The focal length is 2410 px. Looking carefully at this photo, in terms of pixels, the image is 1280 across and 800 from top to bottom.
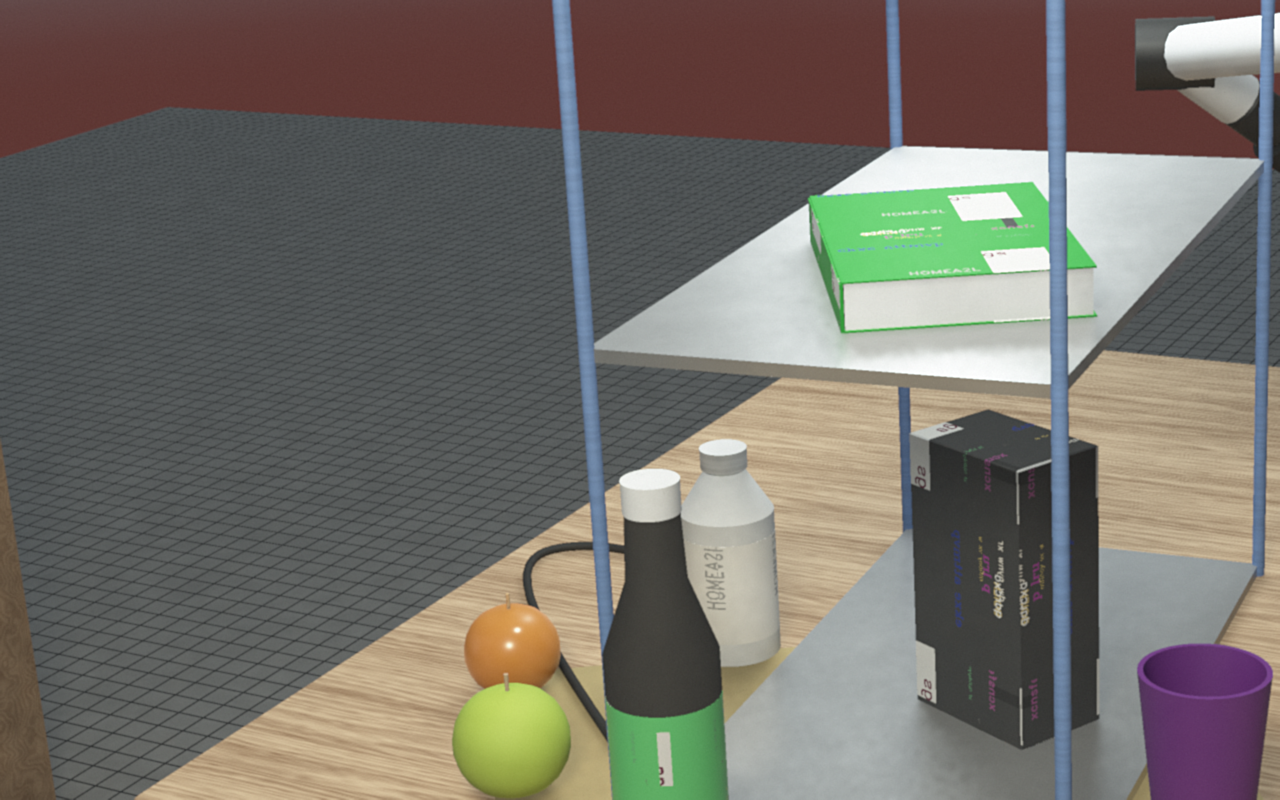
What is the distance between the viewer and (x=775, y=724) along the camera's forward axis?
1.43 m

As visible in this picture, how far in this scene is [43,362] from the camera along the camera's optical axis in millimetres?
4876

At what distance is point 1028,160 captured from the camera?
1567mm

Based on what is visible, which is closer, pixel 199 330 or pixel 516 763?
pixel 516 763

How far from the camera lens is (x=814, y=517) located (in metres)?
1.77

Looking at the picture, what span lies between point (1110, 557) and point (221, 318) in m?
3.68

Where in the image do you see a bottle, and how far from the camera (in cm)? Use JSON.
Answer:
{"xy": [661, 659], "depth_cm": 119.4}

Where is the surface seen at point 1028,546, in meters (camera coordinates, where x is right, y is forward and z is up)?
(0.217, 1.341, -0.082)

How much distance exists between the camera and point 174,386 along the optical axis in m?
4.66

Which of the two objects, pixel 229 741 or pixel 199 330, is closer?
pixel 229 741

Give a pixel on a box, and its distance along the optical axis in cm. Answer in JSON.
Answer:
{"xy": [1001, 575], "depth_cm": 135.6}

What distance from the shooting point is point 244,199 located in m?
6.18

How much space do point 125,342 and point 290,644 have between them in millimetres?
1711

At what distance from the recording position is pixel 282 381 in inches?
182.97

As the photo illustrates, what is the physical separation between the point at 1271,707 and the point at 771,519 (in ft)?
1.06

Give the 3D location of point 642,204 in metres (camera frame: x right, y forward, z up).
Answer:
(0.006, 5.848, 0.475)

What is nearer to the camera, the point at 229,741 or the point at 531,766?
the point at 531,766

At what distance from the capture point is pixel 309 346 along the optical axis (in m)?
4.86

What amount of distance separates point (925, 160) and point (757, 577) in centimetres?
30.1
